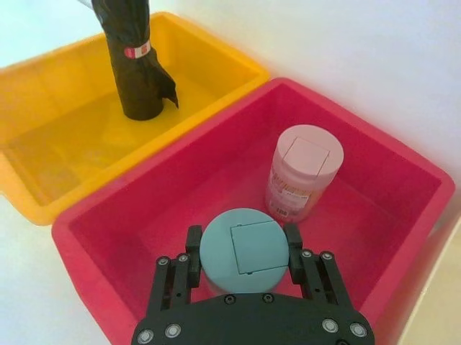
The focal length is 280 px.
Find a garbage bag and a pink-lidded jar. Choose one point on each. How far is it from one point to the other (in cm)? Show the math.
Garbage bag: at (142, 82), depth ≈ 28.7 cm
Pink-lidded jar: at (307, 158), depth ≈ 20.4 cm
Offset in the image plane ≈ 16.7 cm
Depth offset = 28.7 - 20.4 = 8.3 cm
Distance = √(offset in the image plane² + depth offset²) = √(16.7² + 8.3²) = 18.6 cm
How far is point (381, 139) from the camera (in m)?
0.240
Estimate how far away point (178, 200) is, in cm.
26.4
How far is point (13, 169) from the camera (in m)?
0.201
